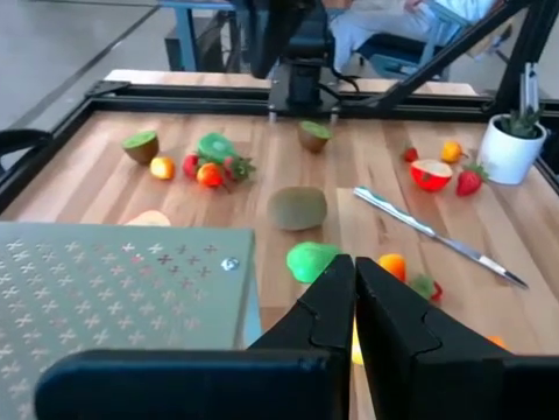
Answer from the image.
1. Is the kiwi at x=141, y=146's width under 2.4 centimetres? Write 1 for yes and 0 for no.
0
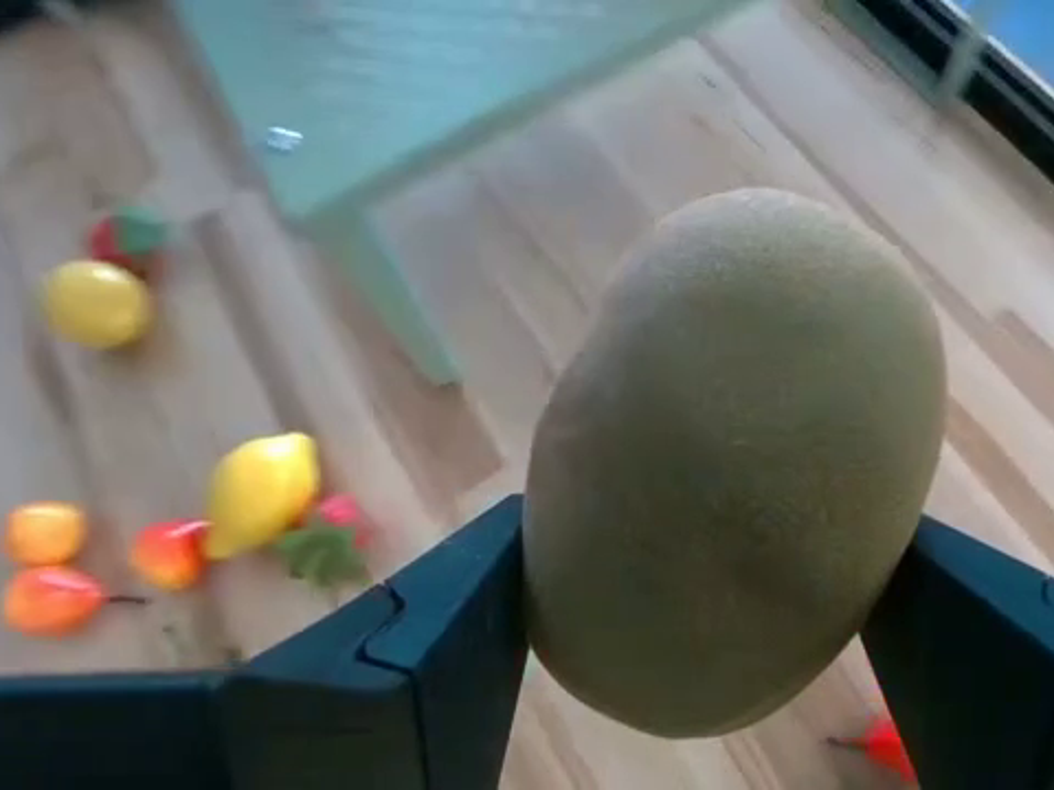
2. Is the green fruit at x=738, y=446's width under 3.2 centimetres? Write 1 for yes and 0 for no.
0
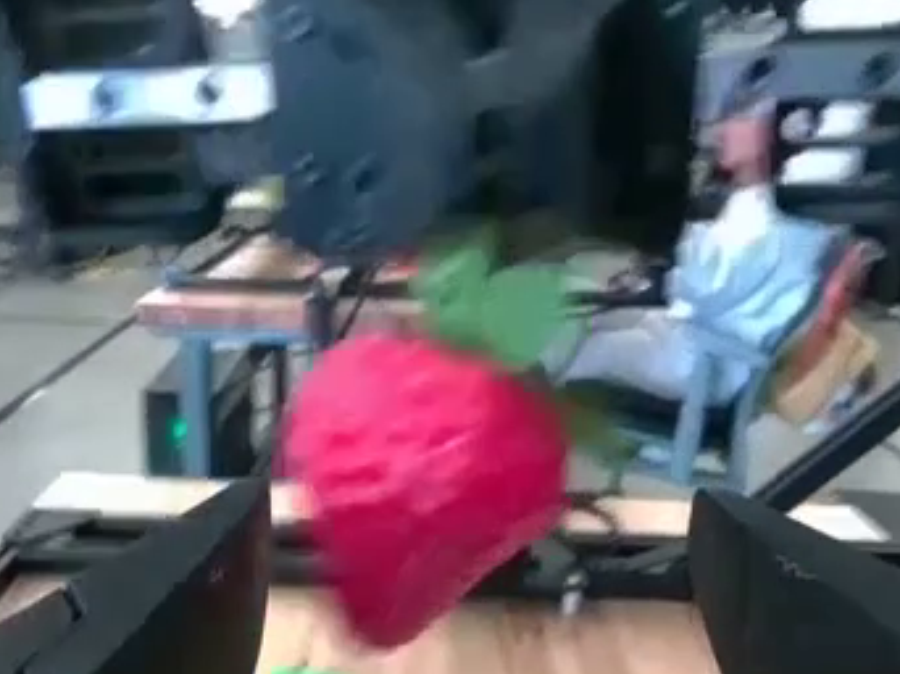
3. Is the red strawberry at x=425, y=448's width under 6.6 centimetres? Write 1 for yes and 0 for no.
1
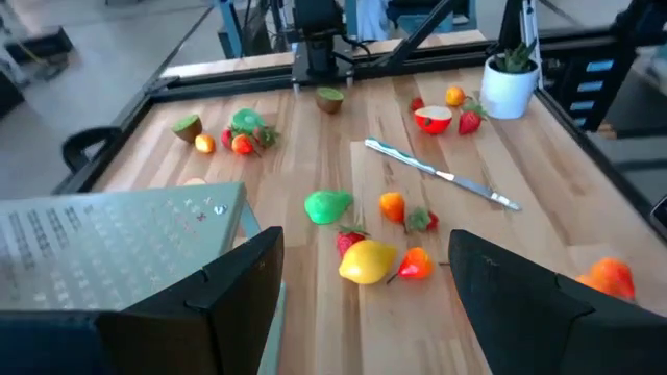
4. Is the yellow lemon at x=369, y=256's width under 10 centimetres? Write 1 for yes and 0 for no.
1
